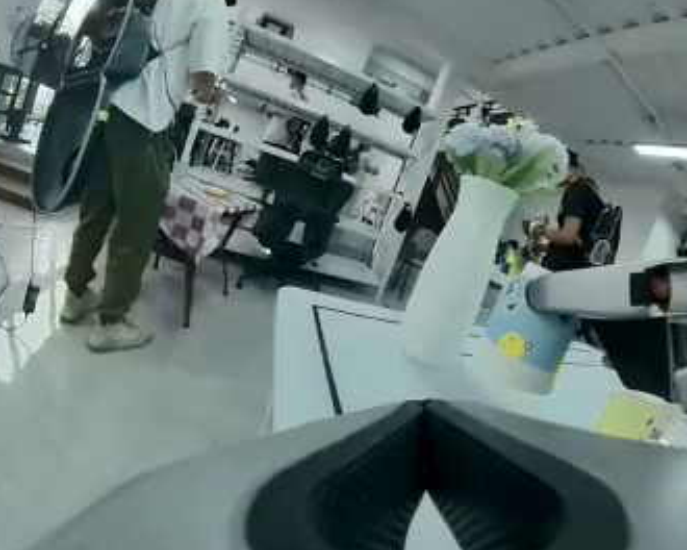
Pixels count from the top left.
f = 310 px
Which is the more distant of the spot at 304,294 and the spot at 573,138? The spot at 573,138.
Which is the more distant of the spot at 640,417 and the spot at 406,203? The spot at 406,203.
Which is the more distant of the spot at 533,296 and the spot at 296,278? The spot at 296,278.
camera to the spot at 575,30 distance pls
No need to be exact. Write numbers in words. Six feet.
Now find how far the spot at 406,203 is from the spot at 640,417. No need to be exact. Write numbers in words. Nine feet.
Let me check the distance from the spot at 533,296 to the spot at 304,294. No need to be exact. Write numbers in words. One foot.
